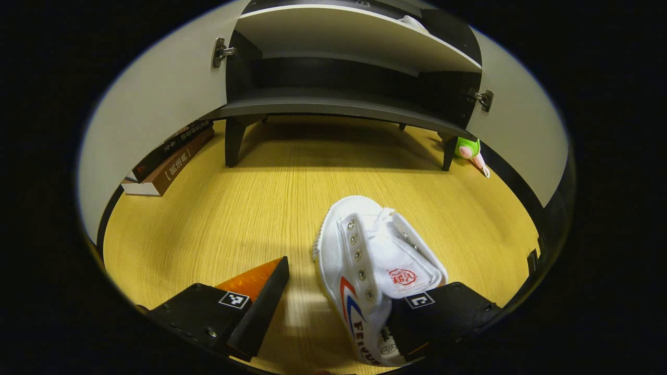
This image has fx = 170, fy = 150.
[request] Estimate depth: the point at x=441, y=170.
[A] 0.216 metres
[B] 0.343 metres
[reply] [B] 0.343 metres
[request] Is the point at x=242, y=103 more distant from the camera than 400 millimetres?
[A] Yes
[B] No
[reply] [B] No
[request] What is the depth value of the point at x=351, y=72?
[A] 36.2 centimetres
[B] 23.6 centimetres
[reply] [A] 36.2 centimetres
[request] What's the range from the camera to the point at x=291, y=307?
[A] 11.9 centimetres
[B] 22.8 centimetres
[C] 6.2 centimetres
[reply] [A] 11.9 centimetres
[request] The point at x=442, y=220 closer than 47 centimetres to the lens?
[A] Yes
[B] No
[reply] [A] Yes
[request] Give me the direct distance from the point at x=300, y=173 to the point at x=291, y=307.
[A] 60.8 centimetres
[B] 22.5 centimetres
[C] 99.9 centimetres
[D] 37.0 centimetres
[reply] [B] 22.5 centimetres
